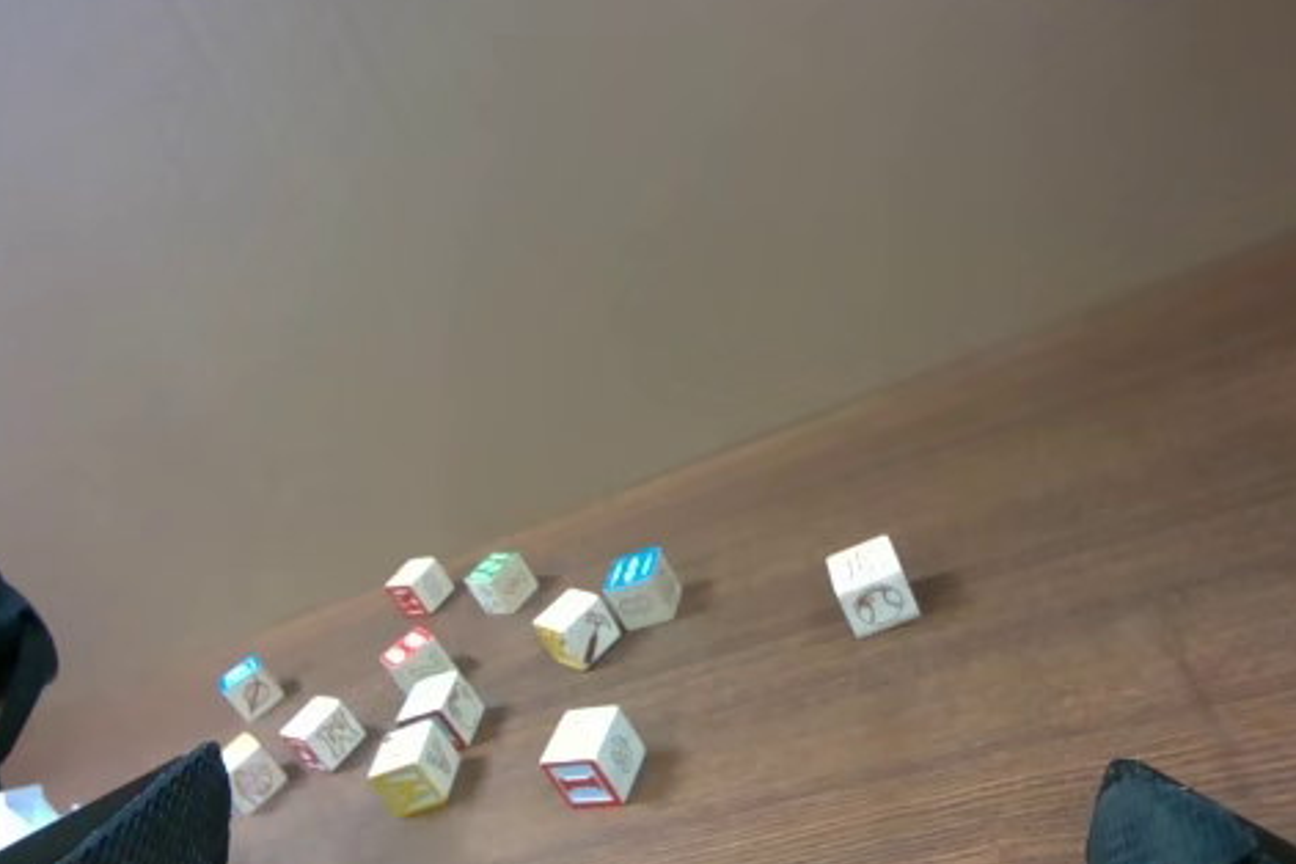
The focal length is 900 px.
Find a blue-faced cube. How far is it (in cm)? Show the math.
Position in the image: (642, 587)
Opposite edges: (626, 557), (659, 623)
Apparent size = √((659 - 626)² + (623 - 557)²) = 74 px
Physical size ≈ 4.0 cm
Depth = focal length × physical size / apparent size = 900 × 4.0 / 74 = 48.6 cm
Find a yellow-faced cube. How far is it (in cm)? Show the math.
Position in the image: (414, 766)
Opposite edges: (374, 788), (453, 749)
Apparent size = √((453 - 374)² + (788 - 749)²) = 88 px
Physical size ≈ 4.1 cm
Depth = focal length × physical size / apparent size = 900 × 4.1 / 88 = 41.9 cm
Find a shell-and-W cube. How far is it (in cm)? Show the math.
Position in the image: (573, 625)
Opposite edges: (554, 600), (599, 656)
Apparent size = √((599 - 554)² + (656 - 600)²) = 72 px
Physical size ≈ 3.8 cm
Depth = focal length × physical size / apparent size = 900 × 3.8 / 72 = 47.5 cm
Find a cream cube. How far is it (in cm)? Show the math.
Position in the image: (592, 760)
Opposite edges: (570, 806), (618, 710)
Apparent size = √((618 - 570)² + (806 - 710)²) = 107 px
Physical size ≈ 4.7 cm
Depth = focal length × physical size / apparent size = 900 × 4.7 / 107 = 39.5 cm
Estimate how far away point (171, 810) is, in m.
0.08
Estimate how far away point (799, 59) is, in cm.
52.8
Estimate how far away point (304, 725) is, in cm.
50.9
